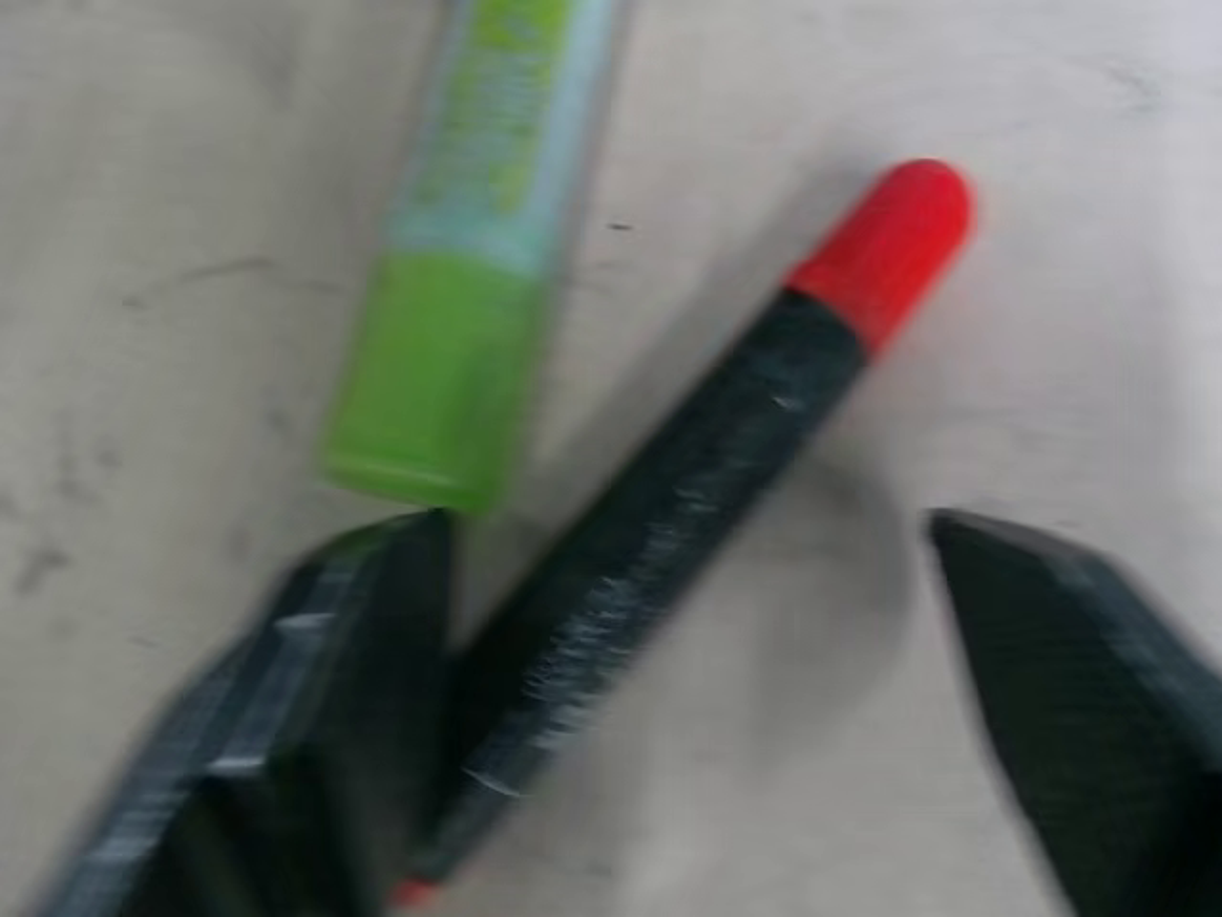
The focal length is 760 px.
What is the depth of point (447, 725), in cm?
8.5
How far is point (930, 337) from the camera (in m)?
0.113
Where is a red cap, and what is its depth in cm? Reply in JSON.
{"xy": [894, 249], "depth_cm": 10.5}
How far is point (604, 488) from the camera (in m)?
0.099
